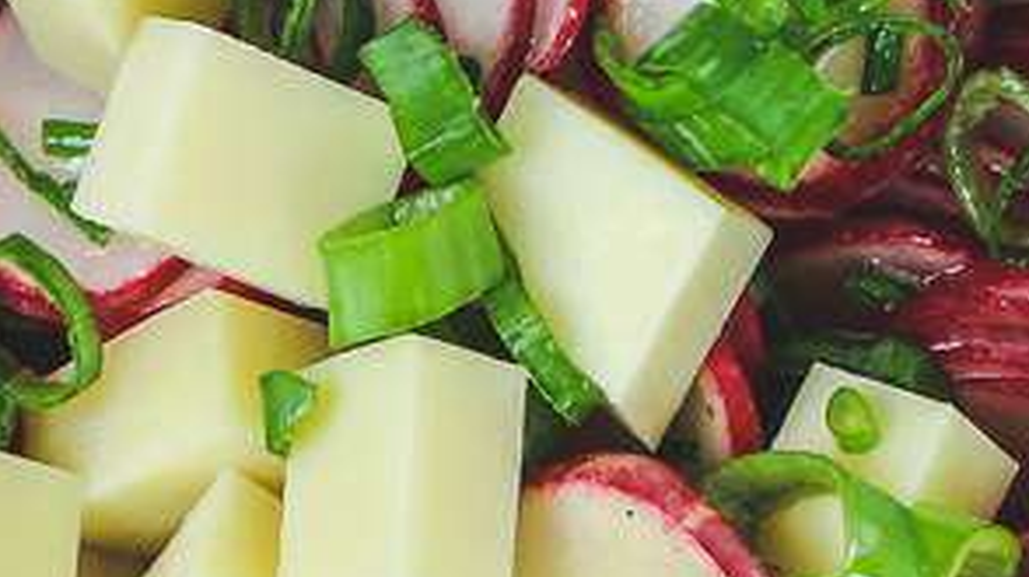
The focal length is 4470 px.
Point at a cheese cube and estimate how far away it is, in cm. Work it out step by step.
Location: (617, 250)
Opposite edges: (523, 82), (691, 379)
Apparent size = √((691 − 523)² + (379 − 82)²) = 341 px
Real size ≈ 2.9 cm
Depth = focal length × real size ÷ apparent size = 4470 × 2.9 ÷ 341 = 38.0 cm
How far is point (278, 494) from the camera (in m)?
0.39
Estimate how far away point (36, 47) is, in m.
0.40
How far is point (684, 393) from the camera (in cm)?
39.1
